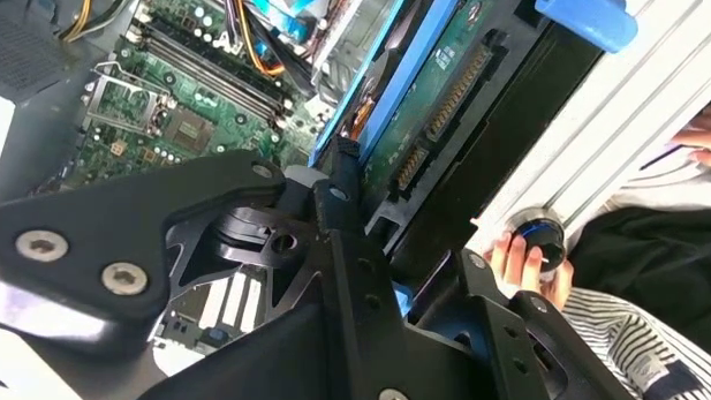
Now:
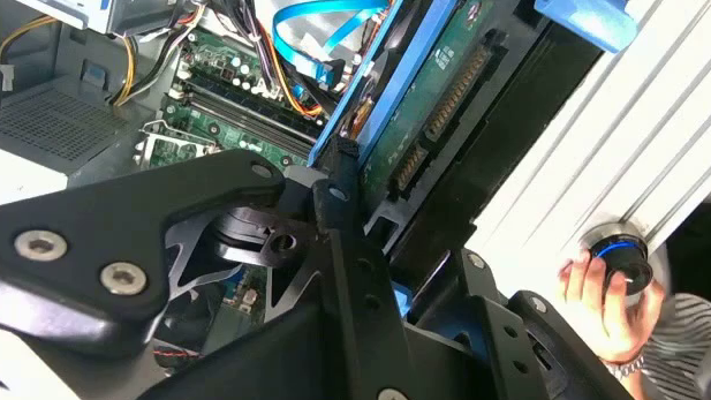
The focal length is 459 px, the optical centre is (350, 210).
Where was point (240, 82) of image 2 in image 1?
[201, 33]
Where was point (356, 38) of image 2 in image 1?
[322, 4]
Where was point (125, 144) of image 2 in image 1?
[74, 82]
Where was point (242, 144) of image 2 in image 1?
[197, 97]
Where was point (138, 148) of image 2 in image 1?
[88, 88]
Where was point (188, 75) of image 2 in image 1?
[148, 19]
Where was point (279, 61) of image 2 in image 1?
[246, 16]
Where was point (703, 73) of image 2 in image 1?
[625, 79]
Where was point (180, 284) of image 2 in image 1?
on the gripper
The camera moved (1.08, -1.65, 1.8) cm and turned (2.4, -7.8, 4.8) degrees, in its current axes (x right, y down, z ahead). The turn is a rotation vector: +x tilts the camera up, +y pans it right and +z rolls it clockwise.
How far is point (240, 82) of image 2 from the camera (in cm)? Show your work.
Match in image 1: (201, 33)
Lens distortion: small
Corrected for the turn = (201, 33) rotated by (-2.4, 7.8, -4.8) degrees = (256, 70)
Shift in x = 256 − 240 = 16 px
Pixels from centre = 256 − 350 = -94 px
Depth = (focal length × move right − pixels from centre × move ahead) / shift = (459 × 1.08 − (-94) × 1.8) / 16 = (495.72 − (-169.2)) / 16 = 664.92 / 16 = 41.6 cm
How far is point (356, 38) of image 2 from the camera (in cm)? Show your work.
Match in image 1: (322, 4)
Lens distortion: small
Corrected for the turn = (322, 4) rotated by (-2.4, 7.8, -4.8) degrees = (368, 27)
Shift in x = 368 − 356 = 12 px
Pixels from centre = 368 − 350 = 18 px
Depth = (focal length × move right − pixels from centre × move ahead) / shift = (459 × 1.08 − 18 × 1.8) / 12 = (495.72 − 32.4) / 12 = 463.32 / 12 = 38.6 cm
